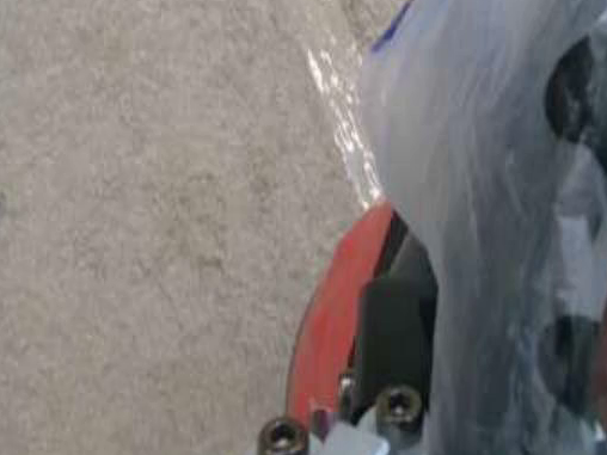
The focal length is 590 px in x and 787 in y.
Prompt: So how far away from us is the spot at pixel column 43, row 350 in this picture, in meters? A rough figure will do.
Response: 0.37 m

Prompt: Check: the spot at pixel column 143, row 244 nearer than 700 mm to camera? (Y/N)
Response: Y

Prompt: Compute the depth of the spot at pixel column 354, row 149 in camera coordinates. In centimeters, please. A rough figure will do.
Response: 43 cm

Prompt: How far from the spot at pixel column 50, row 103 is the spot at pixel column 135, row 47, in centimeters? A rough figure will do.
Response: 6 cm

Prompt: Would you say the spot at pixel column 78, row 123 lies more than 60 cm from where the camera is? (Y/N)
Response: N

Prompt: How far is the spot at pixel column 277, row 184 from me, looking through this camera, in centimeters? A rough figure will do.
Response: 41 cm

